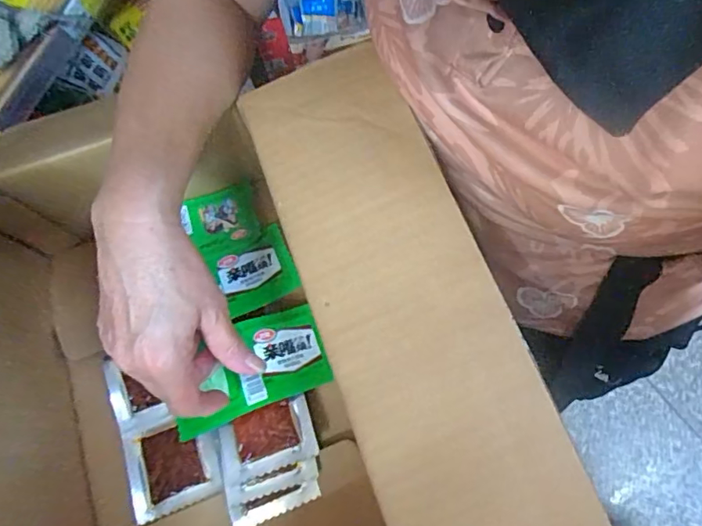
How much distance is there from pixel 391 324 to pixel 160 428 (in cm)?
23.5

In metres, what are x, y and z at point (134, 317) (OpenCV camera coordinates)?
(-0.126, 0.031, 0.319)

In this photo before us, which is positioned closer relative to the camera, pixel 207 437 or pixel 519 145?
pixel 519 145

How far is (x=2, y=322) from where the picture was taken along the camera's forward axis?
40.1 cm

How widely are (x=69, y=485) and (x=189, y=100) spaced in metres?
0.295

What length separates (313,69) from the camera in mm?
376

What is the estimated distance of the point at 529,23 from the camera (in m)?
0.195

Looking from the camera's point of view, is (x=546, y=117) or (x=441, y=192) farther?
(x=441, y=192)

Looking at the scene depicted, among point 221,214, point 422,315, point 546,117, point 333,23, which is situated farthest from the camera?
point 333,23

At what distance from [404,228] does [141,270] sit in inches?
6.20

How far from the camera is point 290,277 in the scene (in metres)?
0.443

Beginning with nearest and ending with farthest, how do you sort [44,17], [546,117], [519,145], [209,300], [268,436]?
[546,117]
[519,145]
[209,300]
[268,436]
[44,17]

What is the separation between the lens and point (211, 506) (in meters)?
0.413

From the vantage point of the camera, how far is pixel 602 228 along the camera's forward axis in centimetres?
26.7

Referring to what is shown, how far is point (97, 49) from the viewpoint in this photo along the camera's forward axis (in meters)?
0.880

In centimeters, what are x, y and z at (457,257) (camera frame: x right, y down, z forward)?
(6.6, -0.4, 31.3)

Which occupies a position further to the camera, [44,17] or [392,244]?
[44,17]

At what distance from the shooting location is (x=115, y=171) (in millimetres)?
331

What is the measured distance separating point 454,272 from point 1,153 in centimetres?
36.1

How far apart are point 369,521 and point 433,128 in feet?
0.950

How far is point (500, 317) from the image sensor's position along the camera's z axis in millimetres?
299

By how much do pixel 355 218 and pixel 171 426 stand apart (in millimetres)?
239

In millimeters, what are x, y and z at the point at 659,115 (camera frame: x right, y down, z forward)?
(120, -57, 190)
